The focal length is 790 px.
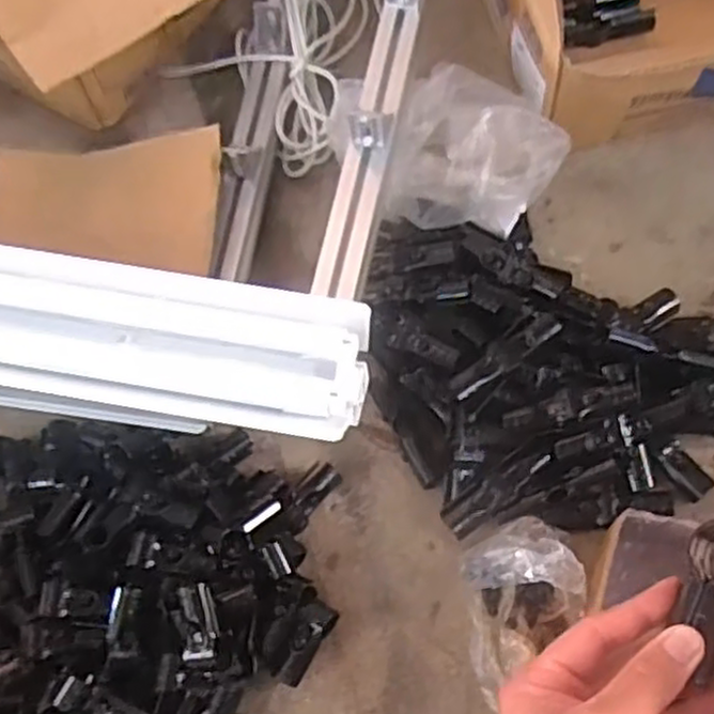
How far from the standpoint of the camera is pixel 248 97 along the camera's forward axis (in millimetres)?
1042

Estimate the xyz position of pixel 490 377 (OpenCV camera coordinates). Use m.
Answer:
(0.132, 0.025, 0.777)

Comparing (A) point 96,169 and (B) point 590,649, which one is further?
(A) point 96,169

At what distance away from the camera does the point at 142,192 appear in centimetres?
96.5

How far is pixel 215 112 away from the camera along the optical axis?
108.6cm

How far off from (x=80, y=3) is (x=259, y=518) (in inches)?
24.43

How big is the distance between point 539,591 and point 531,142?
1.573 ft

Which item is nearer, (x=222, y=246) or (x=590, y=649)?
(x=590, y=649)

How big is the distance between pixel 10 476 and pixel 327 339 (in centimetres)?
38.9

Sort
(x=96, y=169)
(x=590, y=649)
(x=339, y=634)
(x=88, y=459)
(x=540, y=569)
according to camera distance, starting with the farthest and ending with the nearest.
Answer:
(x=96, y=169)
(x=88, y=459)
(x=339, y=634)
(x=540, y=569)
(x=590, y=649)

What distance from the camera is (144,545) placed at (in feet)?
2.431

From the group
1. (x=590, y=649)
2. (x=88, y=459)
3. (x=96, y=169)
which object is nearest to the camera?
(x=590, y=649)

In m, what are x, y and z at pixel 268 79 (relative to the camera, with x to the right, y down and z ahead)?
(-0.099, -0.319, 1.057)

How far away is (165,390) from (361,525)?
0.783 feet

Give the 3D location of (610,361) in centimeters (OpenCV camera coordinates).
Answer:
(26.1, 0.8, 80.0)

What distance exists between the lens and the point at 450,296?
0.893 m

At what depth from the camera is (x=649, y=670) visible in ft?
1.057

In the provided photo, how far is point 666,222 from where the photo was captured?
3.086 ft

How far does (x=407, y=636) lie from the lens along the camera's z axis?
2.402ft

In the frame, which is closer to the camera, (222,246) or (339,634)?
(339,634)

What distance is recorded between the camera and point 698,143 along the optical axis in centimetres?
101.8

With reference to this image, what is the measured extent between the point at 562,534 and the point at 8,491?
0.561 metres

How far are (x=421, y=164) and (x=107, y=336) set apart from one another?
0.395m
